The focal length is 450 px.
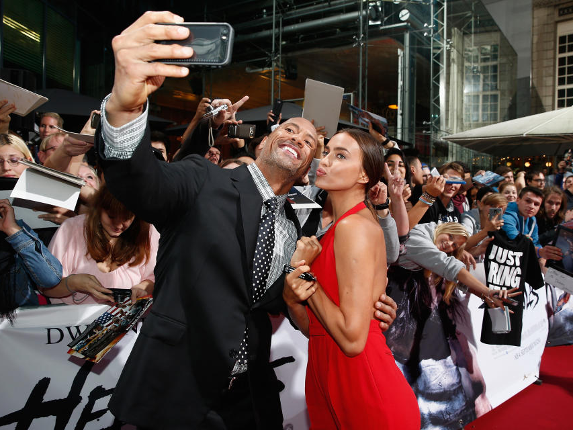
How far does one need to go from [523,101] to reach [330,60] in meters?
9.17

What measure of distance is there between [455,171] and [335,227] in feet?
12.7

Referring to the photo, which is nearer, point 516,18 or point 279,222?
point 279,222

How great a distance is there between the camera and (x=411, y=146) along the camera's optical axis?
42.3ft

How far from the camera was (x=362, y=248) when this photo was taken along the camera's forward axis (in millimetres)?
1880

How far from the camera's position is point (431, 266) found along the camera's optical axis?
3531 mm

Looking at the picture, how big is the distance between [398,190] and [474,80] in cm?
1355

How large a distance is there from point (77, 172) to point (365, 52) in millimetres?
11828

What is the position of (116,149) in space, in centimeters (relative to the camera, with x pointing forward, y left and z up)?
(124, 47, 18)

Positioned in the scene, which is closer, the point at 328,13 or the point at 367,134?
the point at 367,134

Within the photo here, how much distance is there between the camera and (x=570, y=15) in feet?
69.7

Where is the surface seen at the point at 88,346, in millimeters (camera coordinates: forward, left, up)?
(2048, 909, -602)

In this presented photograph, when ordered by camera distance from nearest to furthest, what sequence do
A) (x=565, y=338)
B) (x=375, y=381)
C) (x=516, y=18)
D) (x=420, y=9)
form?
1. (x=375, y=381)
2. (x=565, y=338)
3. (x=420, y=9)
4. (x=516, y=18)

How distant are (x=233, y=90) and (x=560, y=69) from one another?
1561 cm

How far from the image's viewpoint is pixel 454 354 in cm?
369

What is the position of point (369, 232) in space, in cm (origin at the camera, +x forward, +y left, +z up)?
(194, -36, -7)

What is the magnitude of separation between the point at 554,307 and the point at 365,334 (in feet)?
15.7

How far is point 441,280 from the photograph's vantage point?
369cm

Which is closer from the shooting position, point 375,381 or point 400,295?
point 375,381

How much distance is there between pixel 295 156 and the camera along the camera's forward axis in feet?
6.76

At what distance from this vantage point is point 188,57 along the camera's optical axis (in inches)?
44.4

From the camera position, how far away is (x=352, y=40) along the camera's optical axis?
1392cm

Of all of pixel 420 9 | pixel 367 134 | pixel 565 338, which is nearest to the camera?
pixel 367 134
